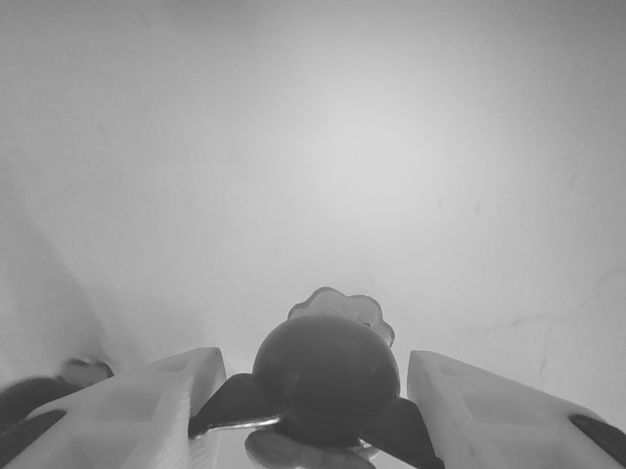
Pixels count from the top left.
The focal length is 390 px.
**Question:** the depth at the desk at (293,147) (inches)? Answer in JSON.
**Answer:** {"value_in": 5.6}

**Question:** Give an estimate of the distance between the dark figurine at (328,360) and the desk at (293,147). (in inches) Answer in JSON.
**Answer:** {"value_in": 3.2}

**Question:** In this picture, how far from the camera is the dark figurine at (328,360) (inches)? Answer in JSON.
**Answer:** {"value_in": 3.4}

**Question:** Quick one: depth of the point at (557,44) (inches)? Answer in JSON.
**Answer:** {"value_in": 5.1}

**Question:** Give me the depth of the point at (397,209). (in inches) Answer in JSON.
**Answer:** {"value_in": 5.6}

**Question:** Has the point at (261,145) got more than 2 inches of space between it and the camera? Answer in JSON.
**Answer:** {"value": true}

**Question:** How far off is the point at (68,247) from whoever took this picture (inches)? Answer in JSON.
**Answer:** {"value_in": 6.2}

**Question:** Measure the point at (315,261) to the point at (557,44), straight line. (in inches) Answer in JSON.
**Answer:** {"value_in": 4.4}

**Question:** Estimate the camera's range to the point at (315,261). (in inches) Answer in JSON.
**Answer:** {"value_in": 5.8}

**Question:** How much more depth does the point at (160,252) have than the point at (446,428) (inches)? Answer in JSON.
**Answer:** {"value_in": 3.4}

